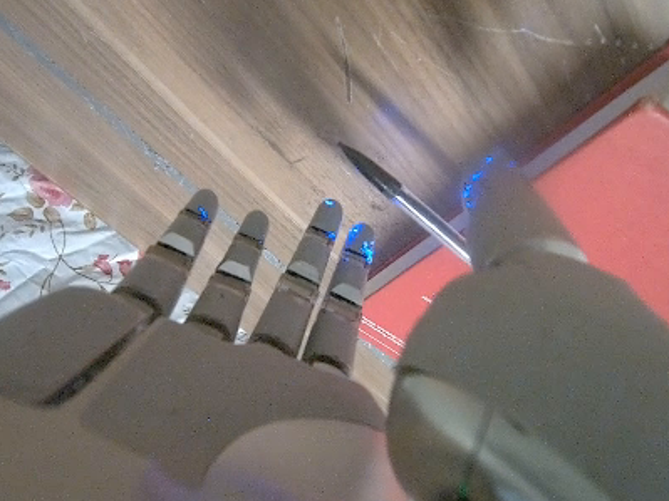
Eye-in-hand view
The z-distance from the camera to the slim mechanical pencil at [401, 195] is 0.163 metres.
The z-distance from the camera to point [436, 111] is 0.178 metres.
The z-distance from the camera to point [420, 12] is 0.149 metres.
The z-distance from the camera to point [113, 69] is 0.243 metres.
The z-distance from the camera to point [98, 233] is 0.495 metres.
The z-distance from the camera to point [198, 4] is 0.181 metres.
